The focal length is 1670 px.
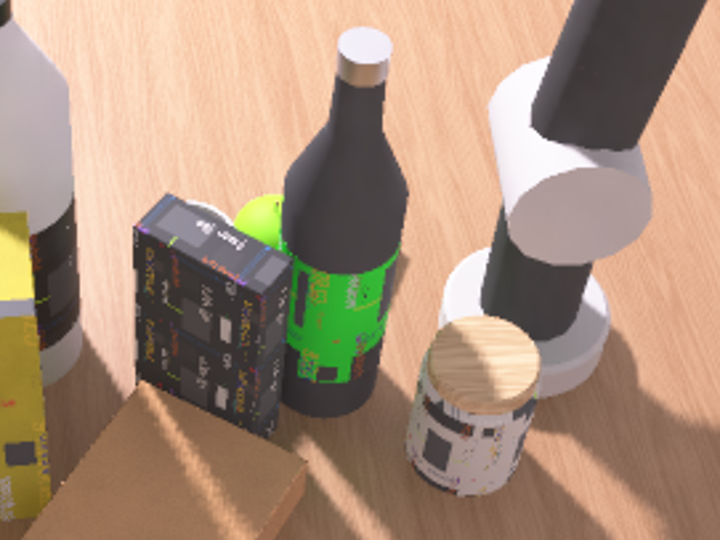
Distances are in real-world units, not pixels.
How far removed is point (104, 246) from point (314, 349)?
219mm

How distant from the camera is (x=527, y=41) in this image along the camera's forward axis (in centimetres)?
140.0

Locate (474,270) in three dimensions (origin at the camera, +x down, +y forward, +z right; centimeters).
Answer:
(0.0, 118.3, 8.0)

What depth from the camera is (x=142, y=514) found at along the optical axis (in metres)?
1.02

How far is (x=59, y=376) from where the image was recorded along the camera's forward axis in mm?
1128

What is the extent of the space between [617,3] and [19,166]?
1.147ft

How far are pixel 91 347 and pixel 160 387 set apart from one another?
0.261 ft

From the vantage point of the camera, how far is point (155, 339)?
1.06 m

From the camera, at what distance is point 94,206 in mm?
1235

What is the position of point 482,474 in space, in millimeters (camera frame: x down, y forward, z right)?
(132, 1075, 78)

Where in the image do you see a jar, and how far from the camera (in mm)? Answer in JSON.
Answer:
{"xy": [474, 405], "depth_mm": 1023}

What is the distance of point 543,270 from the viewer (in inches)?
42.87

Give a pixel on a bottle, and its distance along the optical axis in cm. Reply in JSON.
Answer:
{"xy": [6, 150], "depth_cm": 94.6}

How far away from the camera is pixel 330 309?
104.2cm

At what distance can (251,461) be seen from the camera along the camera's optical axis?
3.456 feet
